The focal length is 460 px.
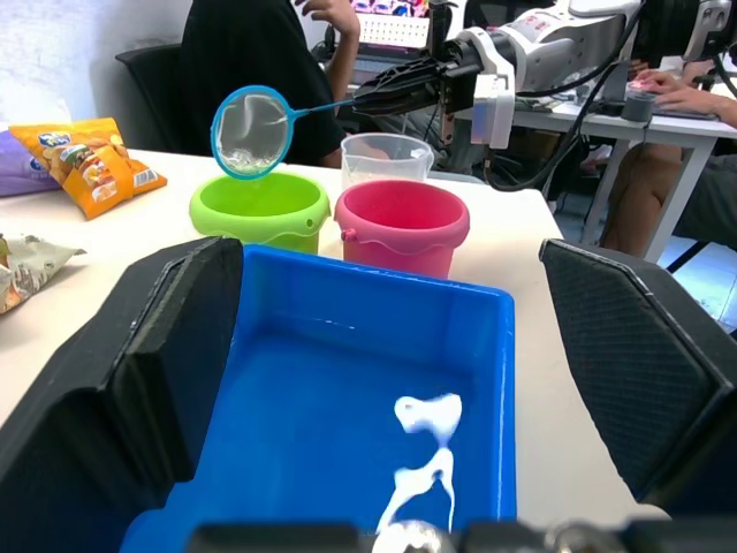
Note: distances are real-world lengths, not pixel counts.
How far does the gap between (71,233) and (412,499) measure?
1.577 feet

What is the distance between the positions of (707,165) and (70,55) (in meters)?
1.501

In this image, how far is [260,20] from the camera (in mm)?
835

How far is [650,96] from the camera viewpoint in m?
1.031

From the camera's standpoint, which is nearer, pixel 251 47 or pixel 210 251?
pixel 210 251

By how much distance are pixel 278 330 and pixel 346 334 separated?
5.6cm

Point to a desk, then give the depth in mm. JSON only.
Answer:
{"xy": [690, 128], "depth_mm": 1015}

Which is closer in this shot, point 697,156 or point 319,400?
point 319,400

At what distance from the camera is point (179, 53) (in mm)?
973

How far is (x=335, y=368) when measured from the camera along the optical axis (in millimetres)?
328

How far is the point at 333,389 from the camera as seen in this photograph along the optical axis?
311mm

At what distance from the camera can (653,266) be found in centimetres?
7.3

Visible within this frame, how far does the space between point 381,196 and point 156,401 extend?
1.240 feet

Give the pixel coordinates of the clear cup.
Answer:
(388, 156)

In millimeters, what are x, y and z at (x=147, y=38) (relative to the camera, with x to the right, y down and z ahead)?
(-493, -529, 1006)

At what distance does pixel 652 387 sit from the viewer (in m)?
0.064

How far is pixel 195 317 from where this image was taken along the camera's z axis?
0.223 ft

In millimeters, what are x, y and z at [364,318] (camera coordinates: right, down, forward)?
(-2, 32, 327)

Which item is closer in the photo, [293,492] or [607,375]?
[607,375]
